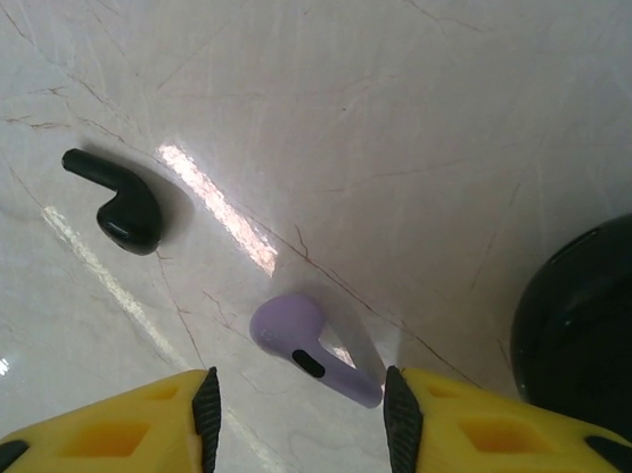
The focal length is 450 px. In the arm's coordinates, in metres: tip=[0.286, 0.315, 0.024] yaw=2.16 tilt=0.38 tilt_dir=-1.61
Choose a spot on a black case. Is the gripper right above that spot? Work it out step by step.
Black case: pixel (596, 314)
Where the gripper would land: (318, 361)
Error right in the picture ≈ 0.049 m
Error up in the picture ≈ 0.026 m
Picture right, in the arm's axes = (cos(yaw), sin(yaw)) = (cos(2.16), sin(2.16)) = (-0.556, 0.831)
Picture up, in the arm's axes = (-sin(yaw), cos(yaw)) = (-0.831, -0.556)
Move = error right × picture right + error up × picture up = 0.049 × (-0.556, 0.831) + 0.026 × (-0.831, -0.556) = (-0.049, 0.026) m
Target = tip + move = (0.286, 0.315) + (-0.049, 0.026) = (0.237, 0.341) m
Distance to move = √((-0.049)² + 0.026²) = 0.055 m
Lined up (within 0.02 m)? 0.055 ≥ 0.02, so no
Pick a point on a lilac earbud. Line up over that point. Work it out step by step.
Lilac earbud: pixel (311, 350)
Where the gripper would land: (318, 361)
Error right in the picture ≈ 0.003 m
Error up in the picture ≈ 0.009 m
Picture right, in the arm's axes = (cos(yaw), sin(yaw)) = (cos(2.16), sin(2.16)) = (-0.556, 0.831)
Picture up, in the arm's axes = (-sin(yaw), cos(yaw)) = (-0.831, -0.556)
Move = error right × picture right + error up × picture up = 0.003 × (-0.556, 0.831) + 0.009 × (-0.831, -0.556) = (-0.009, -0.003) m
Target = tip + move = (0.286, 0.315) + (-0.009, -0.003) = (0.277, 0.312) m
Distance to move = √((-0.009)² + (-0.003)²) = 0.009 m
Already lined up (within 0.02 m)? 0.009 < 0.02, so yes
